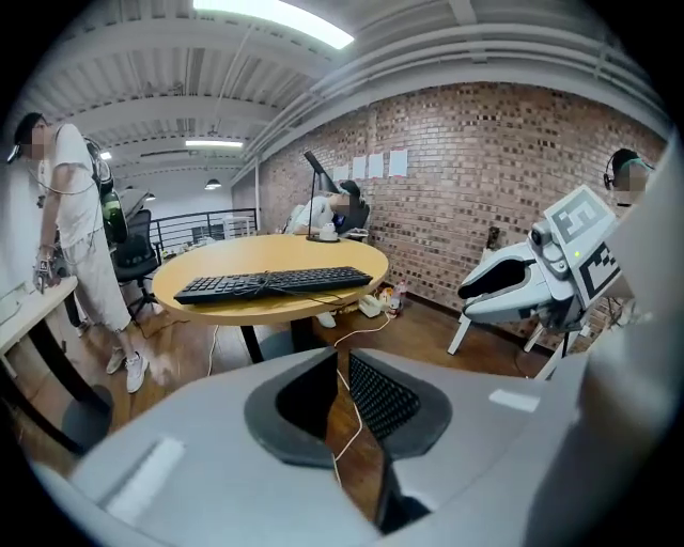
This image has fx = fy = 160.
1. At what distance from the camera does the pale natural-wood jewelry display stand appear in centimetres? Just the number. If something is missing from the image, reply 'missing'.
missing
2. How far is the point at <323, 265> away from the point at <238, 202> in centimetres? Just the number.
643
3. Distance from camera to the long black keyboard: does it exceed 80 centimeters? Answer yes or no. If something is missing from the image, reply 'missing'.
no
